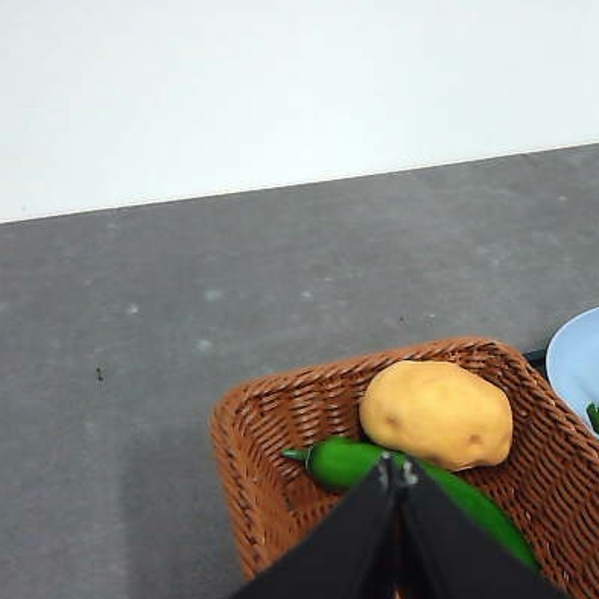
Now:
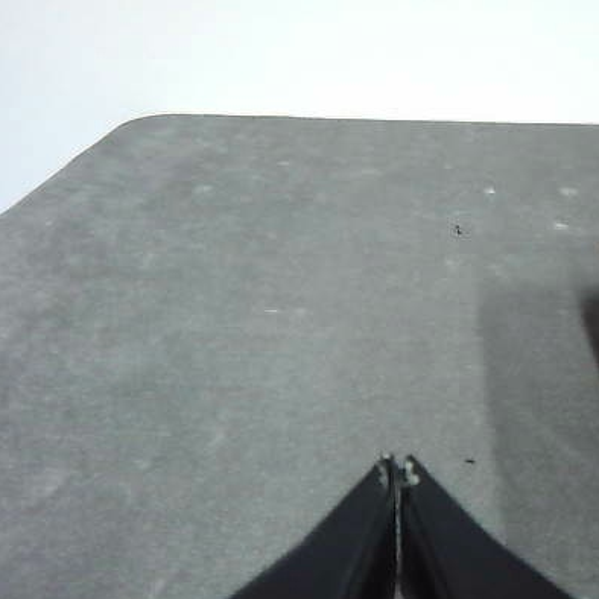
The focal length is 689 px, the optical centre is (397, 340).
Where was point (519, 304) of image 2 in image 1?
[162, 466]
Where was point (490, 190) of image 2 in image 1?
[133, 309]
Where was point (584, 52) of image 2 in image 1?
[209, 129]
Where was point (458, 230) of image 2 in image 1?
[99, 375]
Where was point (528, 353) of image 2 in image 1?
[170, 529]
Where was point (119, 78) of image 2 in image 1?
out of view
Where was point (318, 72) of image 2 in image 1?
out of view
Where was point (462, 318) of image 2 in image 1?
[104, 501]
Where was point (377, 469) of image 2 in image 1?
on the gripper
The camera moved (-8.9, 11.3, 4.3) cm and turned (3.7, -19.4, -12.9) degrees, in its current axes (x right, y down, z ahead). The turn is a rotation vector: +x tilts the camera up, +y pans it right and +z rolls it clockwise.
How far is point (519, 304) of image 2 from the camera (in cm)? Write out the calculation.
Match in image 1: (162, 466)
Lens distortion: small
Without the rotation = (162, 466) rotated by (-3.7, 19.4, 12.9) degrees = (375, 476)
Shift in y = 476 − 304 = 172 px
Pixels from centre = 476 − 340 = 136 px
Depth = (focal length × move down − pixels from centre × move ahead) / shift = (689 × 11.3 − 136 × 4.3) / 172 = (7785.7 − 584.8) / 172 = 7200.9 / 172 = 41.9 cm
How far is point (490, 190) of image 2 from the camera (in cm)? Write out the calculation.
Match in image 1: (133, 309)
Lens distortion: small
Without the rotation = (133, 309) rotated by (-3.7, 19.4, 12.9) degrees = (384, 325)
Shift in y = 325 − 190 = 135 px
Pixels from centre = 325 − 340 = -15 px
Depth = (focal length × move down − pixels from centre × move ahead) / shift = (689 × 11.3 − (-15) × 4.3) / 135 = (7785.7 − (-64.5)) / 135 = 7850.2 / 135 = 58.1 cm
